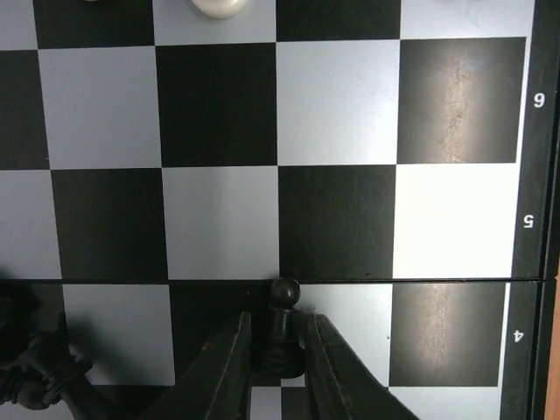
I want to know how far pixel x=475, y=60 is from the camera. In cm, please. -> Around 8.7 centimetres
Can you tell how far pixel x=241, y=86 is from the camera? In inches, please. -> Around 3.5 inches
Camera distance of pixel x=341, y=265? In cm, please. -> Around 9.5 centimetres
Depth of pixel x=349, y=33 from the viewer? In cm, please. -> Around 8.7 centimetres
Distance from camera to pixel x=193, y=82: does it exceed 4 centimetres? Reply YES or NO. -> YES
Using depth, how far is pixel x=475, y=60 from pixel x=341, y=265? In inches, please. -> Around 2.5 inches
